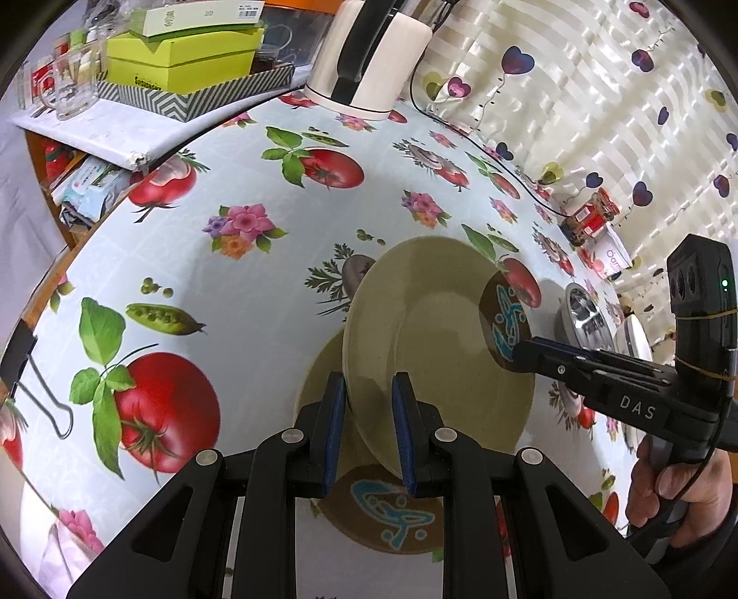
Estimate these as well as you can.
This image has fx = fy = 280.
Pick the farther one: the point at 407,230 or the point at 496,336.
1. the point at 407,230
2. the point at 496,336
1
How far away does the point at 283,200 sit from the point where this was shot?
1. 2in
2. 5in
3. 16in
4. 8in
4
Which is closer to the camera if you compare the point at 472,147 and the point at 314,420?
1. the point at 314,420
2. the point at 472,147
1
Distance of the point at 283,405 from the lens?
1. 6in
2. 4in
1
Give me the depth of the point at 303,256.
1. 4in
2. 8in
2
